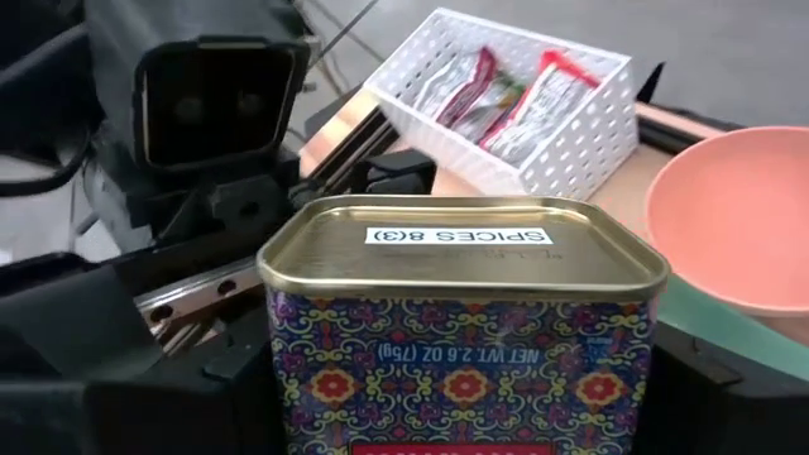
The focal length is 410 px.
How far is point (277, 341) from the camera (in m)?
0.065
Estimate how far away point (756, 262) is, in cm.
33.1
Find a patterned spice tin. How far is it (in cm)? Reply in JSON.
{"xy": [462, 330], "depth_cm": 6.3}
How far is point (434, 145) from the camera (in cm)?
50.6
